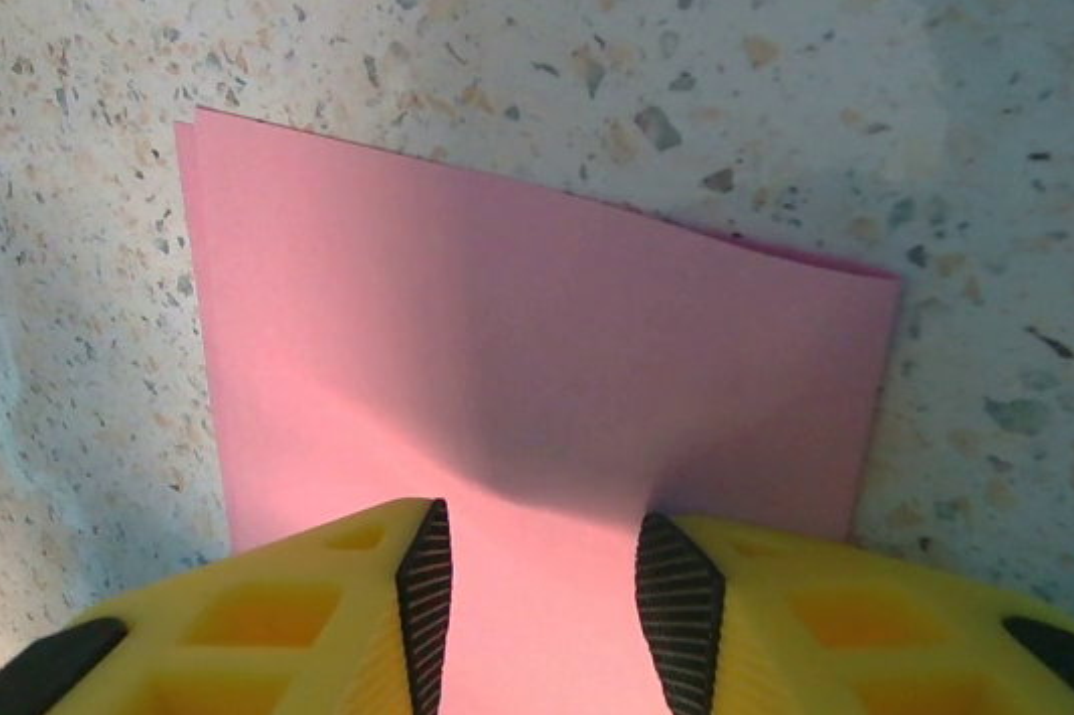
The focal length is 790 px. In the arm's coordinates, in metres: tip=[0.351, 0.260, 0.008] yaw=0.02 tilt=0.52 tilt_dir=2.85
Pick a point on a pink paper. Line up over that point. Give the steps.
Pink paper: at (561, 365)
Where the gripper would land: (573, 521)
Error right in the picture ≈ -0.002 m
Error up in the picture ≈ 0.021 m
Picture right, in the arm's axes = (cos(yaw), sin(yaw)) = (cos(0.02), sin(0.02)) = (1.000, 0.020)
Picture up, in the arm's axes = (-sin(yaw), cos(yaw)) = (-0.020, 1.000)
Move = error right × picture right + error up × picture up = -0.002 × (1.000, 0.020) + 0.021 × (-0.020, 1.000) = (-0.002, 0.021) m
New position = tip + move = (0.351, 0.260) + (-0.002, 0.021) = (0.349, 0.281) m
Distance to move = √((-0.002)² + 0.021²) = 0.021 m
Lined up before the move (within 0.02 m)? 0.021 ≥ 0.02, so no
